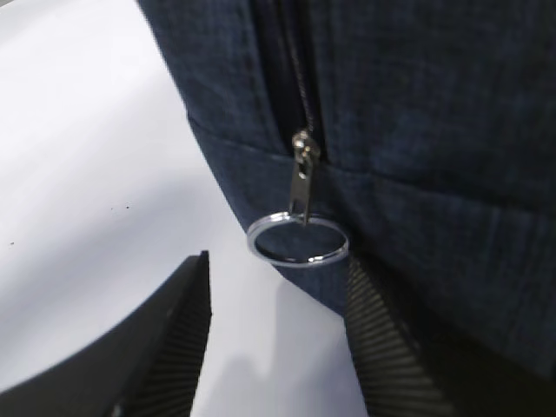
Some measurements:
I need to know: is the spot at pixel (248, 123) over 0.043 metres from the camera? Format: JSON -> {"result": true}
